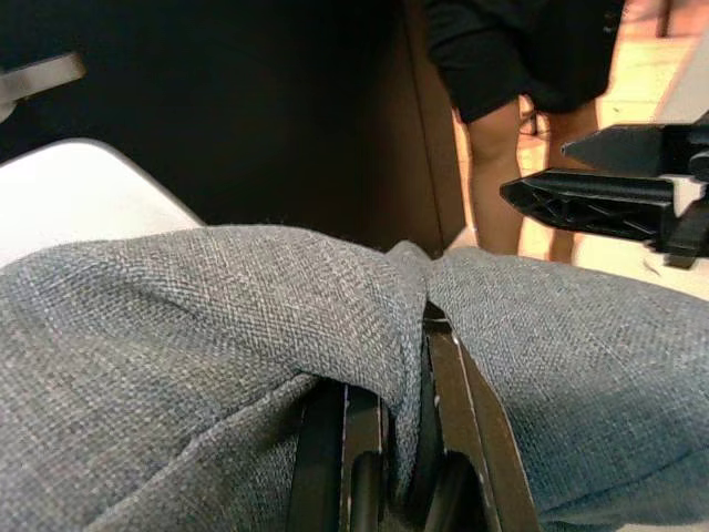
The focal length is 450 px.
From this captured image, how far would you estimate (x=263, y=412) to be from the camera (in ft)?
0.233

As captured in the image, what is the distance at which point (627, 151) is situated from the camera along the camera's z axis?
0.736 feet

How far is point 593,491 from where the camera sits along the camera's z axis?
0.085 meters

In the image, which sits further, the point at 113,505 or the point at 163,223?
the point at 163,223

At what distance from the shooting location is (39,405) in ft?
0.203

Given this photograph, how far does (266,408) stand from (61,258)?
0.039 metres

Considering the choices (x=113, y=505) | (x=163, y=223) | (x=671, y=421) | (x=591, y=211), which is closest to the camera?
(x=113, y=505)

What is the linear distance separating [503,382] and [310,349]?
4.3 centimetres

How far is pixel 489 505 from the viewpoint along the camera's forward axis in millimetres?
61

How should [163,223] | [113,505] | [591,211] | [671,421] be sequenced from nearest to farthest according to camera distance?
[113,505]
[671,421]
[591,211]
[163,223]

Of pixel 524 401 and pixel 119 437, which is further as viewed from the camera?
pixel 524 401

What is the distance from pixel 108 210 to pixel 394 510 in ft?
1.777

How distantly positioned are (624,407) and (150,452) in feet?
0.275

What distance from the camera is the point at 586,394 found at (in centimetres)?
8.9

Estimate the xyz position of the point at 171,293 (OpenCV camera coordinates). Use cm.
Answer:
(-3.0, 0.4, 7.1)

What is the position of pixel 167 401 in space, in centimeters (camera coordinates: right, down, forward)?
(-2.8, 2.0, 6.6)

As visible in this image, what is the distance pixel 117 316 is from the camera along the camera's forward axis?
2.79 inches

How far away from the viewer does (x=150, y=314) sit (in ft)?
0.235

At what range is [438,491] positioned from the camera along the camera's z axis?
0.225ft

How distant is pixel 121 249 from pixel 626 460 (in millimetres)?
98

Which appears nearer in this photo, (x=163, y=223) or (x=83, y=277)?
(x=83, y=277)

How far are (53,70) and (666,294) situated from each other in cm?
62.9

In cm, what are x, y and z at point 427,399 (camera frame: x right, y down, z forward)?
(1.2, 2.4, 7.9)
